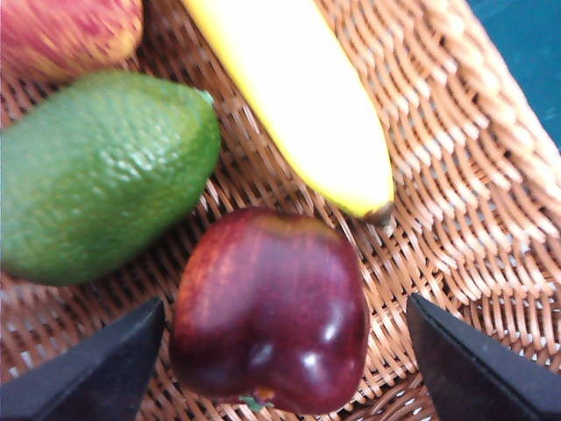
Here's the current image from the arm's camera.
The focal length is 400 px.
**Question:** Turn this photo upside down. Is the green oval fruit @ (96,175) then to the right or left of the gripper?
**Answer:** right

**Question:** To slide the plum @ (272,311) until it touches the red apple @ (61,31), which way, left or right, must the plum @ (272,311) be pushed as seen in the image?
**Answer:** left

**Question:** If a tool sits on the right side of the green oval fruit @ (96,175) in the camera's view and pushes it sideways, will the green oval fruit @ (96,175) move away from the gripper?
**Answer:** yes

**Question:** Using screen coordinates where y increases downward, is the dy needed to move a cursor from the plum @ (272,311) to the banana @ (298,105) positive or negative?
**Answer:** negative

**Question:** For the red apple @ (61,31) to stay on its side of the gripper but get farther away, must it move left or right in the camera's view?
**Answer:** left

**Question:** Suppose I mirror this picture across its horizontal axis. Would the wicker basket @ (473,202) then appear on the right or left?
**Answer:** right

